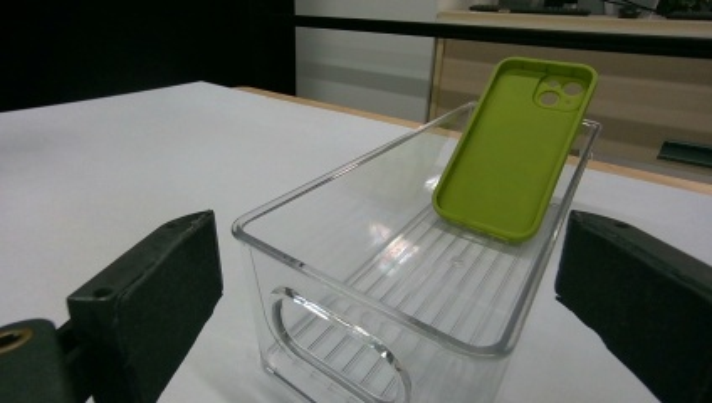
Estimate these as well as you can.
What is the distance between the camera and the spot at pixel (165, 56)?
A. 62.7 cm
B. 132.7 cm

B

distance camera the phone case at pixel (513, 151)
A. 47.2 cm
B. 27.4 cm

B

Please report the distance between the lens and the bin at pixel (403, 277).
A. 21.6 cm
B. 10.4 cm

A

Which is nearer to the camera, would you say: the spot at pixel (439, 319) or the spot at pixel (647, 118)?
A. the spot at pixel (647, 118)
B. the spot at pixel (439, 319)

B

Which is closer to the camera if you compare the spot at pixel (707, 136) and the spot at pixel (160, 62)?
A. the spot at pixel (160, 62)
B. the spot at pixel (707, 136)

B

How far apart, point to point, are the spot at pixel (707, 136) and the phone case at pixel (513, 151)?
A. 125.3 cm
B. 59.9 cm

A

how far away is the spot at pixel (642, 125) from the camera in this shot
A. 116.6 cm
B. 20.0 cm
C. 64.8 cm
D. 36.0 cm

A

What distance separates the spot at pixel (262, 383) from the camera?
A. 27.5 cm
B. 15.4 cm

B

